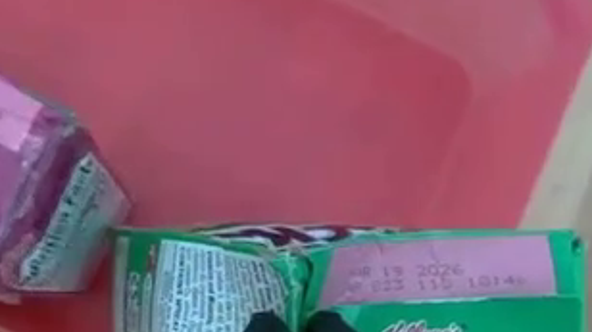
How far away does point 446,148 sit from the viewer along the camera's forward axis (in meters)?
0.270

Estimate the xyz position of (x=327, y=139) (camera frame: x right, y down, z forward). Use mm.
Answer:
(12, -11, 262)

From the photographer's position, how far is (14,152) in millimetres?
120

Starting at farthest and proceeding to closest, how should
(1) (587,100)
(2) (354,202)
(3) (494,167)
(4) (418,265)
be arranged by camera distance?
1. (1) (587,100)
2. (2) (354,202)
3. (3) (494,167)
4. (4) (418,265)

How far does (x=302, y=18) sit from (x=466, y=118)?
0.267 ft

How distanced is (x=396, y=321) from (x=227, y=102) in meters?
0.160

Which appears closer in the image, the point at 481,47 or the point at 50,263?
the point at 50,263

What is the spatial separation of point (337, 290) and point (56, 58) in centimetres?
18.3

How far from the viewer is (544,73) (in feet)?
0.762

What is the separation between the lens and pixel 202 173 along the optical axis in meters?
0.249

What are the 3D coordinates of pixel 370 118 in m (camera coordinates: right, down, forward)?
(0.030, -0.019, 0.267)

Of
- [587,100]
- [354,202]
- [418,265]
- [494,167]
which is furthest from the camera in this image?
[587,100]

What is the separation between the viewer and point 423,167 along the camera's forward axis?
267 millimetres

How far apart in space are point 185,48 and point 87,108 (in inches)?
1.85

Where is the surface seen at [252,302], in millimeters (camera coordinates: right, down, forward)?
(-8, 24, 110)

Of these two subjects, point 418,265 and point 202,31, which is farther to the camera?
point 202,31

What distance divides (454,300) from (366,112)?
15.7 cm

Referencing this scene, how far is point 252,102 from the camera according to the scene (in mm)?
260

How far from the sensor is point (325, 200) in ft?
0.840

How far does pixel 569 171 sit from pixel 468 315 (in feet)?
0.599

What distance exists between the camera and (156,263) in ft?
0.474

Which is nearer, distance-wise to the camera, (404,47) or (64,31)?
(64,31)

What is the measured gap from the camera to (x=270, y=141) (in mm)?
257
